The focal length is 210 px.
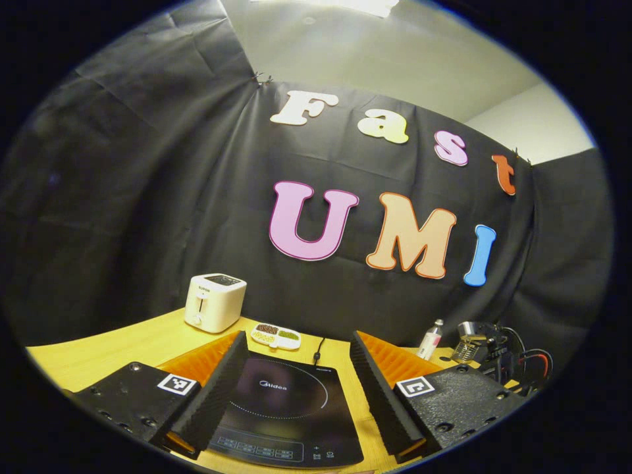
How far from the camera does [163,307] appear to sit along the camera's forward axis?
621 mm

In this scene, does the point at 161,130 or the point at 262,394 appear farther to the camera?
the point at 161,130

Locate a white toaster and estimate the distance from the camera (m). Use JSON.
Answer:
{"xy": [214, 302], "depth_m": 0.493}

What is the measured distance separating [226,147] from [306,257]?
662 millimetres

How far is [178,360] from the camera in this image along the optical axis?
0.251 feet

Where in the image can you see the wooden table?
(97,359)

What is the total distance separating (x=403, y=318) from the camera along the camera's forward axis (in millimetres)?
736

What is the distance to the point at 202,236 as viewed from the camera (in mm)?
750

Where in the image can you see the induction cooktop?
(286, 411)

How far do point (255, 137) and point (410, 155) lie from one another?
703 mm

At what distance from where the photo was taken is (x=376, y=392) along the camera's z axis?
0.242ft

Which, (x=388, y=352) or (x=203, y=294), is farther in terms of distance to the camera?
(x=203, y=294)

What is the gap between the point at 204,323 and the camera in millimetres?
477

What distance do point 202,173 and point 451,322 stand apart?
1300 mm

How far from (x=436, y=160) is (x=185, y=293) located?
126.4cm

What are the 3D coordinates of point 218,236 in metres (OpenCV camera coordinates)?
(-0.395, -0.002, 0.788)

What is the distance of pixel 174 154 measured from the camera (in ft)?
1.785

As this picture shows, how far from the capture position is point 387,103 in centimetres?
87.5

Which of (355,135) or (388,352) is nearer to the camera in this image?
(388,352)

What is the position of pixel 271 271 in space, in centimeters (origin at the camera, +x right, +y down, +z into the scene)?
(-16.6, 14.8, 77.0)
